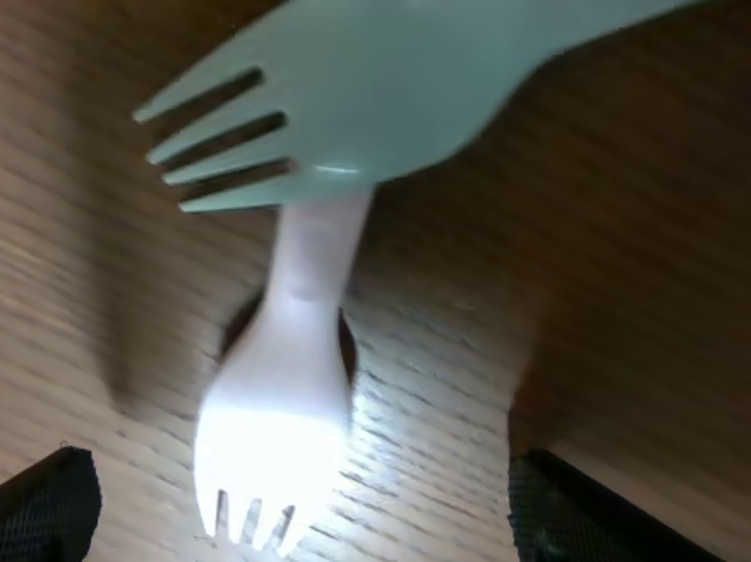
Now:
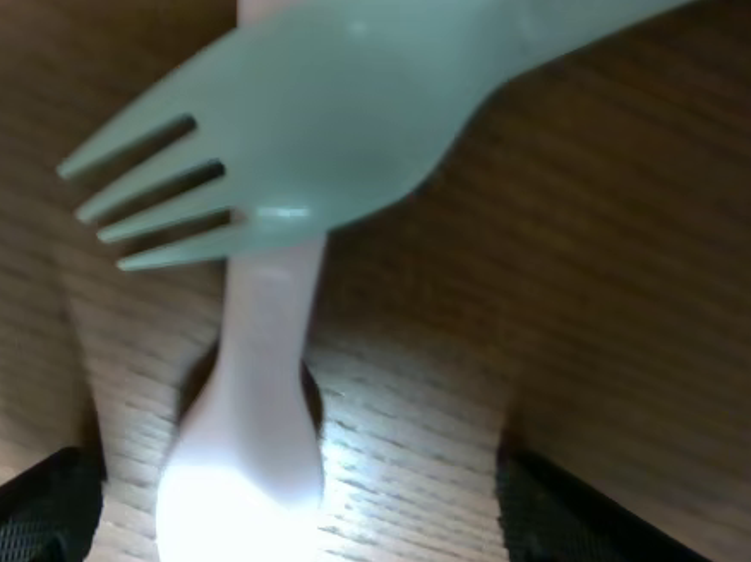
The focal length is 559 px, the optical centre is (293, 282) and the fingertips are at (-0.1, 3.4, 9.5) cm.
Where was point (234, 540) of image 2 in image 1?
[265, 470]
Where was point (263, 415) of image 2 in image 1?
[300, 355]
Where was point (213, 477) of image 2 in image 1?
[250, 410]
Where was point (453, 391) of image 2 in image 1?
[480, 352]
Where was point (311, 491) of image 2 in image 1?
[338, 432]
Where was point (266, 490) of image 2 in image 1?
[297, 425]
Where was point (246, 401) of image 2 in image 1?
[285, 341]
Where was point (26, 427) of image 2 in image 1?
[81, 350]
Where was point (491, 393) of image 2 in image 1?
[514, 356]
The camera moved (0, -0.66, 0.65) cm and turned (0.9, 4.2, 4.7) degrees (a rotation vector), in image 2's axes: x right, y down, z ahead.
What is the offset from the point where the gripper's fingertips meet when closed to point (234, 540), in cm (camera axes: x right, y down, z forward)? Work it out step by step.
Match in image 1: (265, 470)
Lens distortion: small
Corrected for the turn = (265, 470) rotated by (-0.9, -4.2, -4.7) degrees = (240, 484)
Parallax in y = 484 − 540 = -56 px
Pixels from centre = 484 − 282 = 202 px
Depth = (focal length × move down − pixels from centre × move ahead) ÷ parallax = (559 × (-0.66) − 202 × 0.65) ÷ (-56) = (-368.94 − 131.3) ÷ (-56) = -500.24 ÷ (-56) = 8.9 cm
Right of the camera = (x − centre x) × depth ÷ focal length = (234 − 293) × 8.9 ÷ 559 = -0.9 cm
Down from the camera = (y − centre y) × depth ÷ focal length = (540 − 282) × 8.9 ÷ 559 = 4.1 cm
From the fingertips = (right, down, depth) − fingertips = (-0.9, 4.1, 8.9) − (-0.1, 3.4, 9.5) = (-0.8, 0.7, -0.6) cm
Between the fingers? yes
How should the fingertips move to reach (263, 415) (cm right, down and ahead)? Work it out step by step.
Match in image 1: (300, 355)
Lens distortion: small
Corrected for the turn = (300, 355) rotated by (-0.9, -4.2, -4.7) degrees = (265, 365)
Parallax in y = 365 − 415 = -50 px
Pixels from centre = 365 − 282 = 83 px
Depth = (focal length × move down − pixels from centre × move ahead) ÷ parallax = (559 × (-0.66) − 83 × 0.65) ÷ (-50) = (-368.94 − 53.95) ÷ (-50) = -422.89 ÷ (-50) = 8.5 cm
Right of the camera = (x − centre x) × depth ÷ focal length = (263 − 293) × 8.5 ÷ 559 = -0.5 cm
Down from the camera = (y − centre y) × depth ÷ focal length = (415 − 282) × 8.5 ÷ 559 = 2.0 cm
From the fingertips = (right, down, depth) − fingertips = (-0.5, 2.0, 8.5) − (-0.1, 3.4, 9.5) = (-0.4, -1.4, -1.0) cm
Between the fingers? maybe
